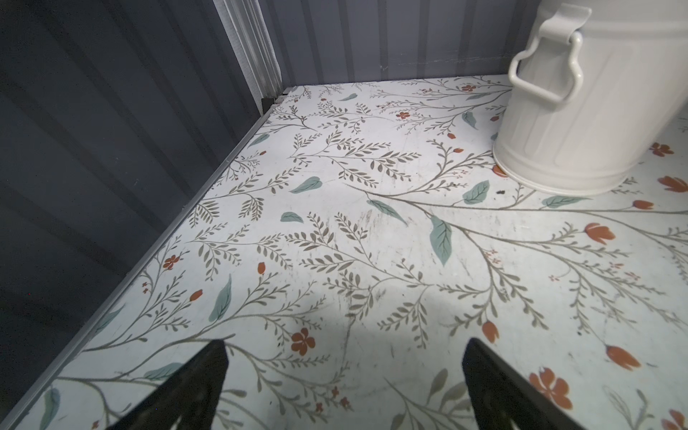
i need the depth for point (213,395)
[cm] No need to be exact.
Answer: Approximately 9cm
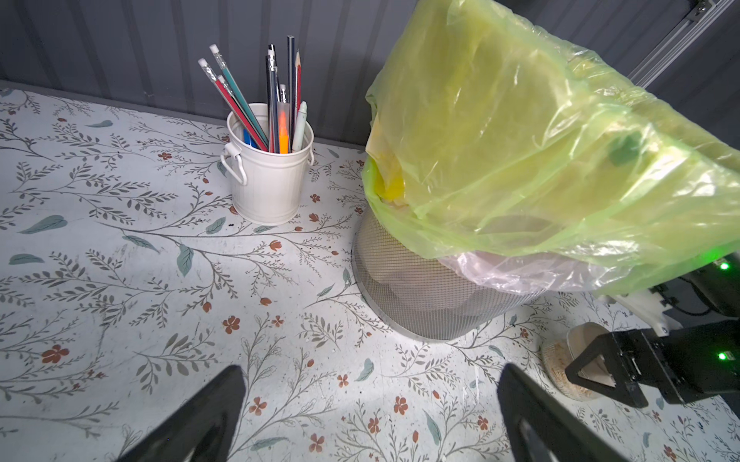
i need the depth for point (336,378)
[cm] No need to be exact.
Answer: Approximately 27cm
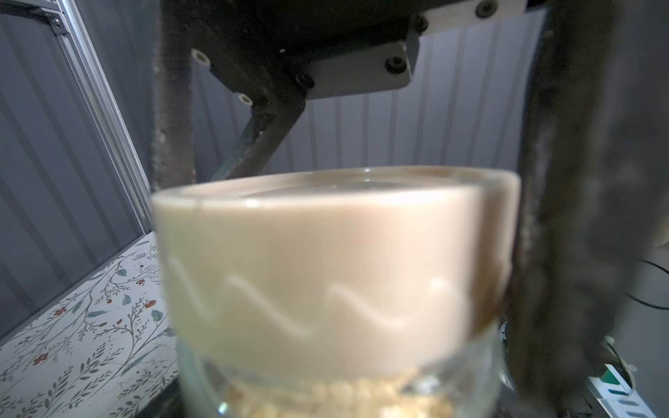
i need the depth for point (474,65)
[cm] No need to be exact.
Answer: Approximately 44cm
